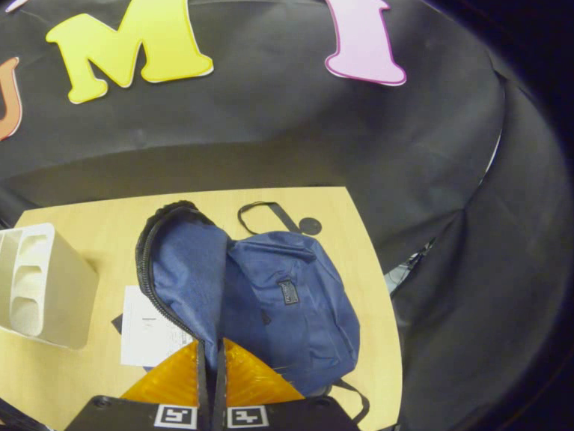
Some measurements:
Of point (83, 348) and the bookshelf at (49, 291), which is a longer way from the camera?
Point (83, 348).
Of the blue schoolbag at (281, 298) and point (93, 181), which is a longer way from the camera?
Point (93, 181).
Of point (86, 303) and point (383, 176), which is a longer way from the camera?
Point (383, 176).
Of point (63, 106) and point (360, 405), which is a longer way from the camera?
Point (63, 106).
does the camera sit more than 40 cm from point (251, 159)
Write 1 for yes and 0 for no.
1
Estimate how far point (63, 106) lies from the bookshelf at (49, 291) in the physical scene. Roughly is fine.
Approximately 54 cm.
